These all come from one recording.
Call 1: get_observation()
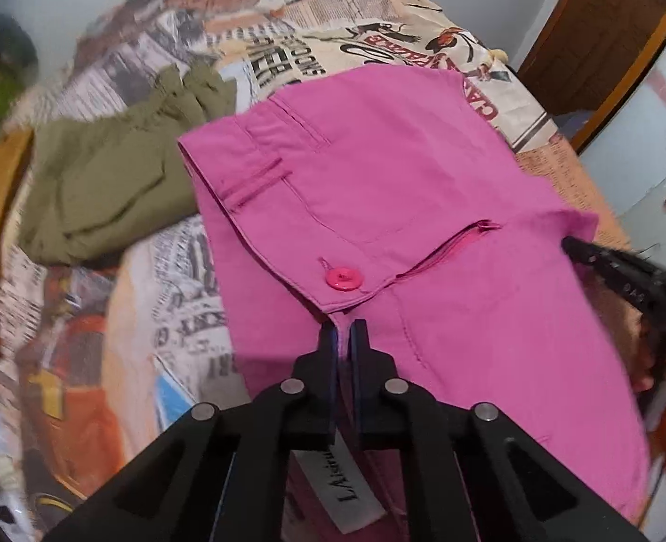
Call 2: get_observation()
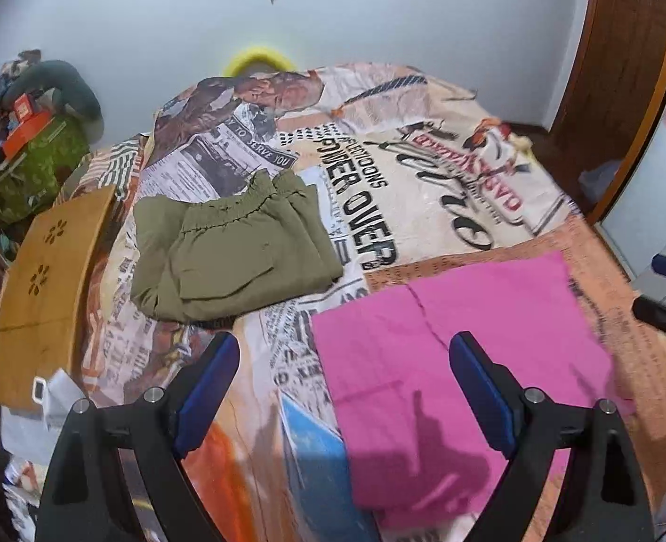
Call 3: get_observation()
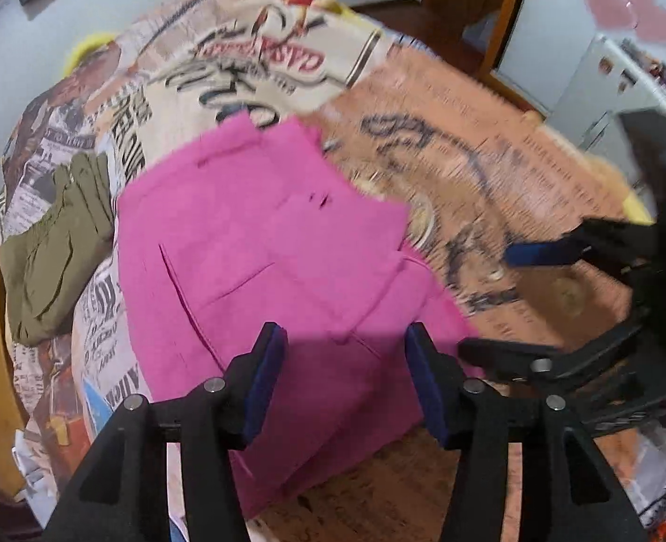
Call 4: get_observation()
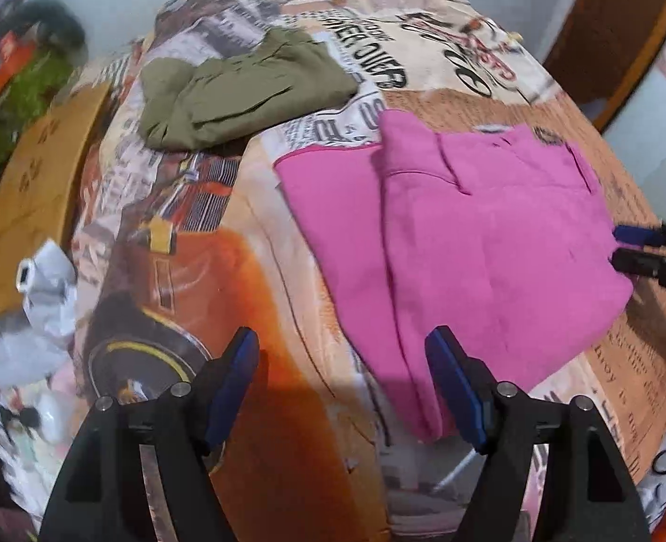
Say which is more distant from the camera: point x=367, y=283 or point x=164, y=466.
point x=367, y=283

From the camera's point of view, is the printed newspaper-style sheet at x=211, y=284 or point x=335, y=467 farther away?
printed newspaper-style sheet at x=211, y=284

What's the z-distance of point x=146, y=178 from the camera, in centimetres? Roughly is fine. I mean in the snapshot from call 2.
46

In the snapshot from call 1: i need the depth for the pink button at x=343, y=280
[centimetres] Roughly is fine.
13

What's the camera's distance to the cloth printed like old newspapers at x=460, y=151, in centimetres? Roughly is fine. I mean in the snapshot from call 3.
25

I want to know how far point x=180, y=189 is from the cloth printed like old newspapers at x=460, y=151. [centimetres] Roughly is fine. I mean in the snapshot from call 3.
25

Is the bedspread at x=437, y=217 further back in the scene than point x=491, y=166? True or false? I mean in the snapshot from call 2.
False

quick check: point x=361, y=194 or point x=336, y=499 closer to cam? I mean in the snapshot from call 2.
point x=336, y=499

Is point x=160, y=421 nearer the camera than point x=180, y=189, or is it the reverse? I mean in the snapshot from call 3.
point x=160, y=421

